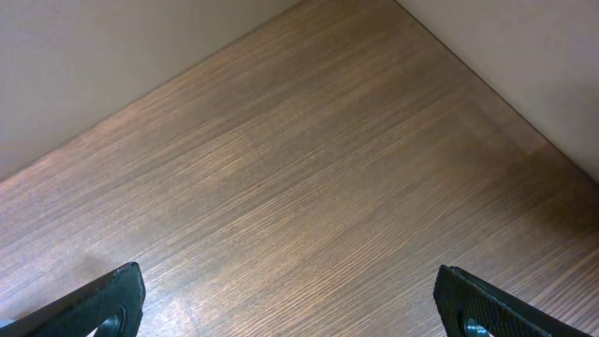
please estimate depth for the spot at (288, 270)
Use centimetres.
Somewhere near 36.0 centimetres.
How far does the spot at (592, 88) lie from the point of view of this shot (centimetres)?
Approximately 30.3 centimetres.
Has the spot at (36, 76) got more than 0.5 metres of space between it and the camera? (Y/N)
N
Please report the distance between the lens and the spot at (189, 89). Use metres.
The depth is 0.459 metres.
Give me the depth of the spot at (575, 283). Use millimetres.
Around 327 millimetres.
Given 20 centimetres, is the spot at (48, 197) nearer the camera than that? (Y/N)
N
